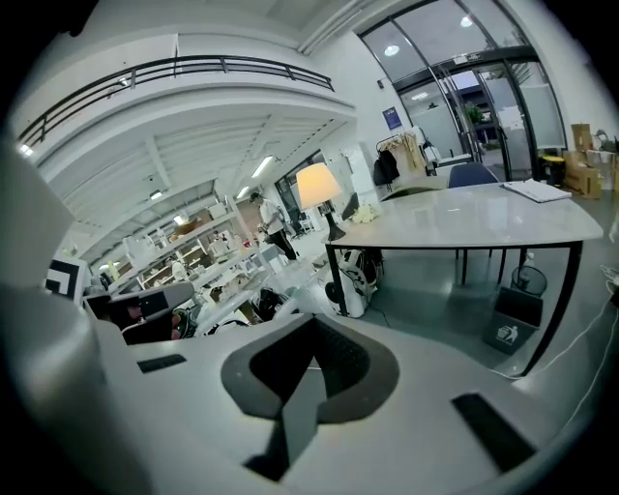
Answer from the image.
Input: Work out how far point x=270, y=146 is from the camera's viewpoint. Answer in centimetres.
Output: 323.9cm.
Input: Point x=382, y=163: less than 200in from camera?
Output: Yep.
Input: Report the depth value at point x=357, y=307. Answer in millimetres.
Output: 1012mm.
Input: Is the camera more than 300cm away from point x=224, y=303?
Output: Nope.
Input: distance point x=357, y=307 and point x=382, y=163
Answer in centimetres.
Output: 289.9cm.
